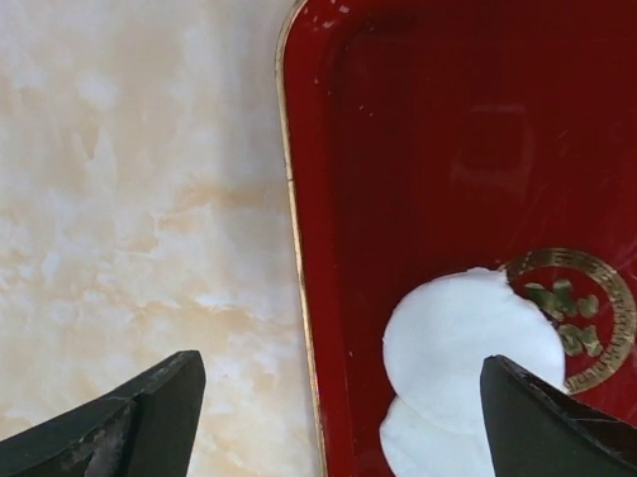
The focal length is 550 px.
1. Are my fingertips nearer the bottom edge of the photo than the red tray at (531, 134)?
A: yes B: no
A: yes
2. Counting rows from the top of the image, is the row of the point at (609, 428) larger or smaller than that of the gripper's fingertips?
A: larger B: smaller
A: larger
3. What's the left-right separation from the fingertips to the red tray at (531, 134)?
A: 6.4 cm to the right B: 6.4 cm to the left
A: 6.4 cm to the right
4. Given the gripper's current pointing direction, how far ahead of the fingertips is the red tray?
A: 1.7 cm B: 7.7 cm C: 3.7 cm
B: 7.7 cm
